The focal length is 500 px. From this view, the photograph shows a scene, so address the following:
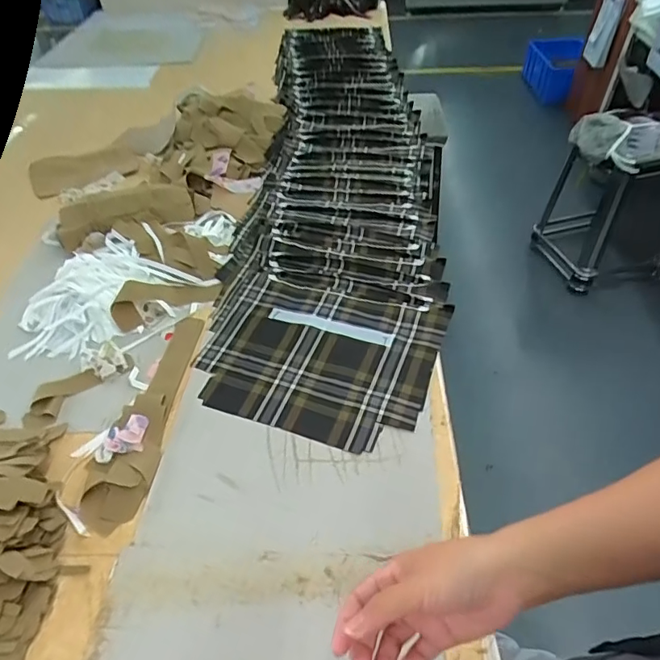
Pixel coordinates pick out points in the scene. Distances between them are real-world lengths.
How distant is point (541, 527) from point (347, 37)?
66.96 inches

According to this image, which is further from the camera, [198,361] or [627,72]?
[627,72]

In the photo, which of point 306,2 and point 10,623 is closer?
point 10,623

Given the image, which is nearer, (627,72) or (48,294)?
(48,294)

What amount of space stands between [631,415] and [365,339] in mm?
1529

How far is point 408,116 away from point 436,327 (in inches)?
26.65

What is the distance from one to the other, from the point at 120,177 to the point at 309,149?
1.454ft

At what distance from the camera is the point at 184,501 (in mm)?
621

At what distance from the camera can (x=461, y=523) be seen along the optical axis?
581mm

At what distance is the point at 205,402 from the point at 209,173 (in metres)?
0.538

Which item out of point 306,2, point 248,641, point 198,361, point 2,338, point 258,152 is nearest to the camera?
point 248,641

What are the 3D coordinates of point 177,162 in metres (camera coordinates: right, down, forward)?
(-0.332, -0.364, 1.088)

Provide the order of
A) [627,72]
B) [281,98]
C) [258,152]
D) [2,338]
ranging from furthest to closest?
[627,72], [281,98], [258,152], [2,338]

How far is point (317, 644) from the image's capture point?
50.8 cm

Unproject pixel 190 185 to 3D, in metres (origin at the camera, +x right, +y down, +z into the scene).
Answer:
(-0.296, -0.304, 1.057)

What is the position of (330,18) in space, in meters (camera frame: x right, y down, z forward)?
(0.001, -1.126, 1.805)

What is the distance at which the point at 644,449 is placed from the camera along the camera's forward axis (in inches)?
74.37

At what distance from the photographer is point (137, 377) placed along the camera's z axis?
75.7 centimetres

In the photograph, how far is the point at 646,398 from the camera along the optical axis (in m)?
1.842

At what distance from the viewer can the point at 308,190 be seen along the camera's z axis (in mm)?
1062

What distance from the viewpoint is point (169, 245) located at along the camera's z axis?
91.7 centimetres

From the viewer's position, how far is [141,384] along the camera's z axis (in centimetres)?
74.4

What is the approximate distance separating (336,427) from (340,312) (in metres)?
0.210
